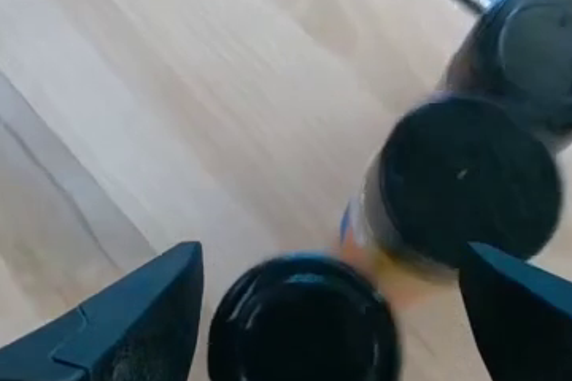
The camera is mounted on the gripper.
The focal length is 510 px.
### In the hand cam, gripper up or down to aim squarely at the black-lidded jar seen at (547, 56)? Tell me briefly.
The answer is up.

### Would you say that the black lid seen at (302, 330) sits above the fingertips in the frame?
No.

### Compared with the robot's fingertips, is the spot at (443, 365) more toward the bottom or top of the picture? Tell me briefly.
The spot at (443, 365) is nearer the bottom of the picture than the robot's fingertips.

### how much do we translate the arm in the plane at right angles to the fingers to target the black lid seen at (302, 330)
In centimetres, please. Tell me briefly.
I'd say 0.7 cm left and 1.6 cm down.

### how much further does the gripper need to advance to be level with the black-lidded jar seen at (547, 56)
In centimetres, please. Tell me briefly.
Around 4.4 cm to go.

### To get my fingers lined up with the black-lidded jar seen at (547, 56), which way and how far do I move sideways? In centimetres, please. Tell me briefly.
About 5.9 cm right, I think.

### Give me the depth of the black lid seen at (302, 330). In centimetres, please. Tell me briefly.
Its depth is about 11.3 cm.

